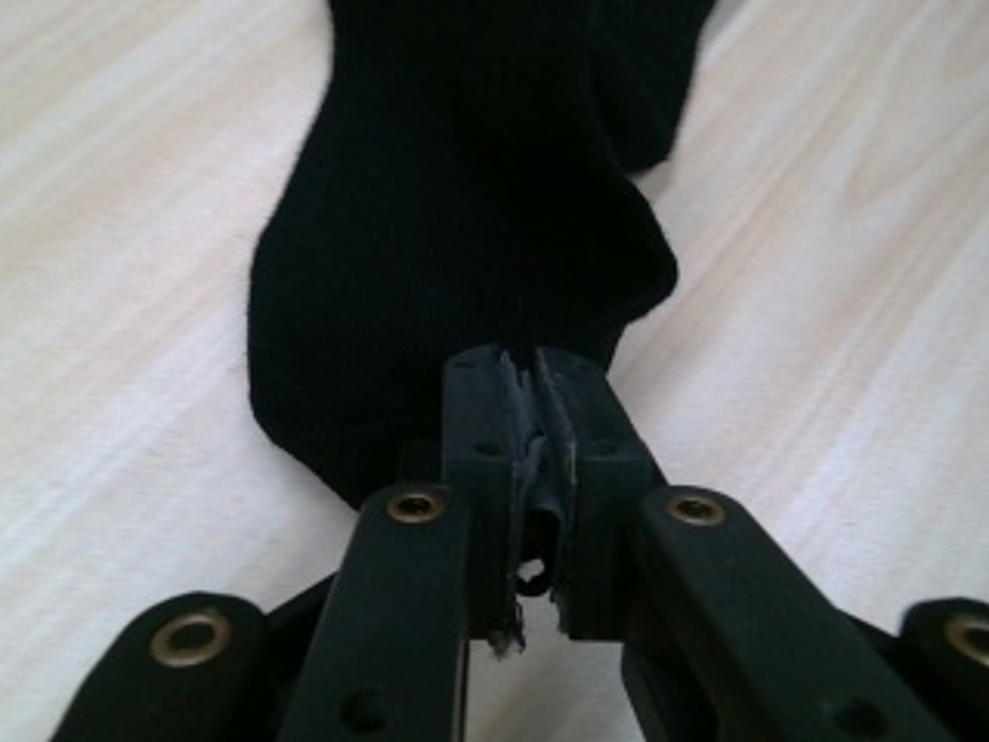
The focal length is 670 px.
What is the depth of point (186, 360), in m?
0.12
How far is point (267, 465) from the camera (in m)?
0.12
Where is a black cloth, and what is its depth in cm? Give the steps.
Location: (462, 236)
Endpoints: (275, 219), (676, 272)
Span in pixels = √((676 - 275)² + (272 - 219)²) = 404 px
Actual span ≈ 7.6 cm
Depth = focal length × actual span / span in pixels = 670 × 7.6 / 404 = 12.6 cm
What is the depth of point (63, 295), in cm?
12.7
